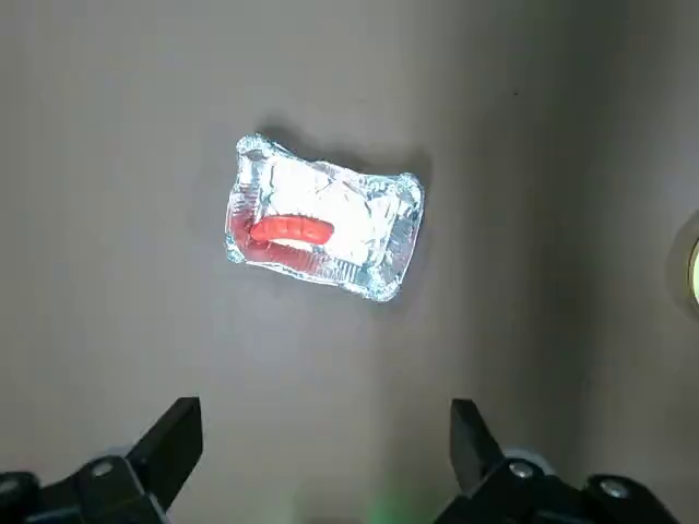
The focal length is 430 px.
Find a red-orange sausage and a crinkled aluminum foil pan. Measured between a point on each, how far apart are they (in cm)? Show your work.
Red-orange sausage: pixel (286, 233), depth: about 53.1 cm
Crinkled aluminum foil pan: pixel (381, 235), depth: about 51.9 cm
Difference in the image plane: about 11.8 cm
Depth difference = 53.1 - 51.9 = 1.2 cm
Total distance = sqrt(difference in the image plane^2 + depth difference^2) = sqrt(11.8^2 + 1.2^2) = 11.9 cm
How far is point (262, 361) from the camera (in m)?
0.598
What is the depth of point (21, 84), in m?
0.512
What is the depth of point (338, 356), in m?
0.592
